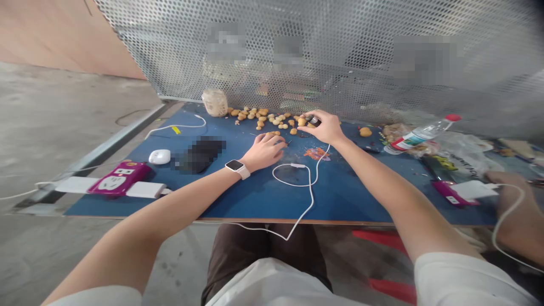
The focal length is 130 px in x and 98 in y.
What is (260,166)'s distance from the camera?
1.127 feet

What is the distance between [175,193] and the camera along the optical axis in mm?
246

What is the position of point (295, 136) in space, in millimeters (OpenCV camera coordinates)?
(104, -97, 528)

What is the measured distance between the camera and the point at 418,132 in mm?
460

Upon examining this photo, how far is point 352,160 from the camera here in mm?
339

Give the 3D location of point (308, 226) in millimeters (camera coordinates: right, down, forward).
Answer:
(160, 388, 539)

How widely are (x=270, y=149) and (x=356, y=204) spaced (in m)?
0.296

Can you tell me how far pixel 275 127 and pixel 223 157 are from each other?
0.910ft

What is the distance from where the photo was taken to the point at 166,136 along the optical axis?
1.406 feet

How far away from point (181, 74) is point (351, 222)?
0.840 metres

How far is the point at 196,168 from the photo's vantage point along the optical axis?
0.366 meters

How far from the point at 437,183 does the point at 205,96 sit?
0.883 m

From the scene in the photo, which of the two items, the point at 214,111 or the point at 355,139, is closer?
the point at 214,111

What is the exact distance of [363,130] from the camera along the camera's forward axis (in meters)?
0.604

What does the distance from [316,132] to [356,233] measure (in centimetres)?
120.3

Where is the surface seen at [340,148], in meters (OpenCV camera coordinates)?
(0.186, -0.024, 0.347)

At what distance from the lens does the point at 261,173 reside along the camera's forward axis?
1.233 ft

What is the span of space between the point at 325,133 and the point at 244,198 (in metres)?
0.304

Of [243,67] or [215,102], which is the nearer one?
[215,102]

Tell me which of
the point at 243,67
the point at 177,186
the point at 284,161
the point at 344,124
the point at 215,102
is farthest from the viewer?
the point at 344,124

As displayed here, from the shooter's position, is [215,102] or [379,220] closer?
[379,220]

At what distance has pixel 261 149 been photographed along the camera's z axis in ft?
1.109

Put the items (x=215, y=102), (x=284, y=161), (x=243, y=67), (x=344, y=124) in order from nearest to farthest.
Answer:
1. (x=284, y=161)
2. (x=215, y=102)
3. (x=243, y=67)
4. (x=344, y=124)
